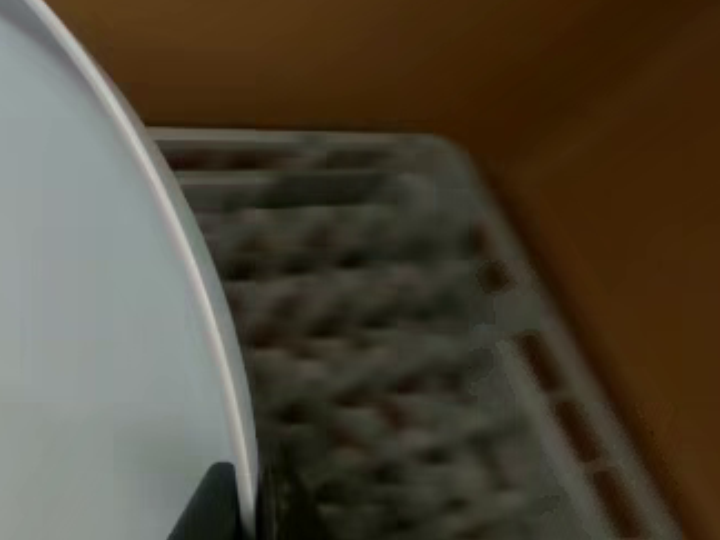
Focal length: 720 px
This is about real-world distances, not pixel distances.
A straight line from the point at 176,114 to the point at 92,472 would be 399 millimeters long.
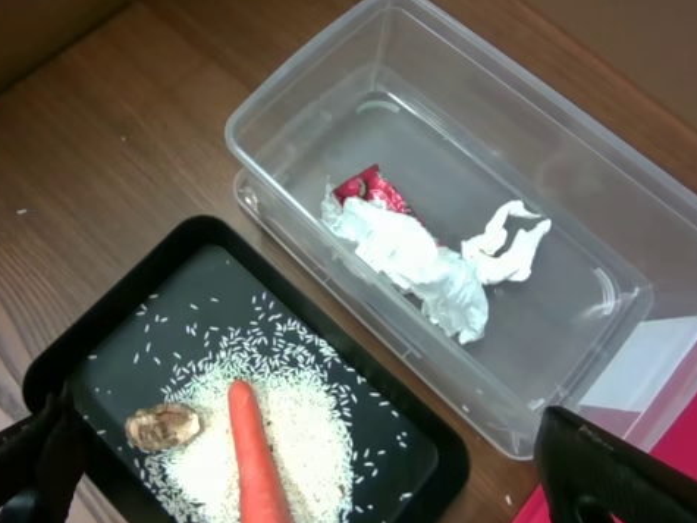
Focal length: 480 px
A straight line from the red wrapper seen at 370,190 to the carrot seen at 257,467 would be 228 millimeters long.
